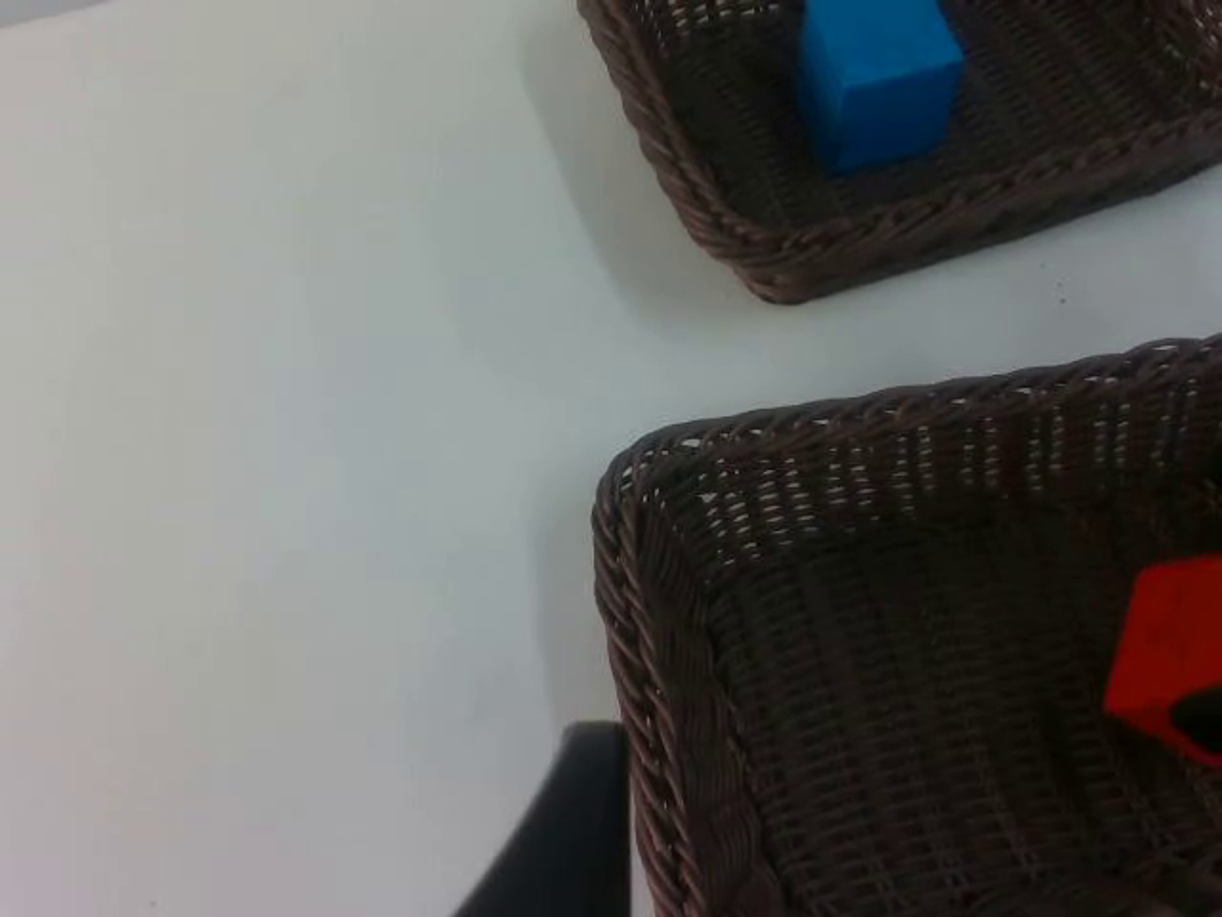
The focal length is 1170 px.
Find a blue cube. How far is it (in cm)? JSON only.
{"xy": [879, 79], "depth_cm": 45.4}
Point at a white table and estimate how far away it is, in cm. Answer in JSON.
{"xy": [289, 423], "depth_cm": 47.1}
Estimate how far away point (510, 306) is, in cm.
49.4
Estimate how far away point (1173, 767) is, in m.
0.386
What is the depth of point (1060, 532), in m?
0.426
